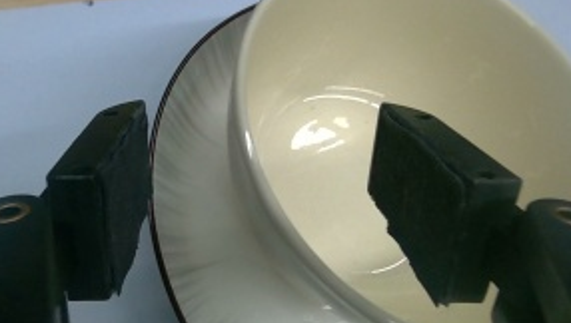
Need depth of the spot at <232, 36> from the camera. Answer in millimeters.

167 millimeters.

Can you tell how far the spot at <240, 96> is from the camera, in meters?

0.107 meters.

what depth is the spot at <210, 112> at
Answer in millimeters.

165 millimeters.

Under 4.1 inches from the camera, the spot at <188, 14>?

No.

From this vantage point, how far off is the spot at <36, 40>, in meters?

0.165 meters.

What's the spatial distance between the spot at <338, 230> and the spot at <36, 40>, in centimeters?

14.5 centimeters.

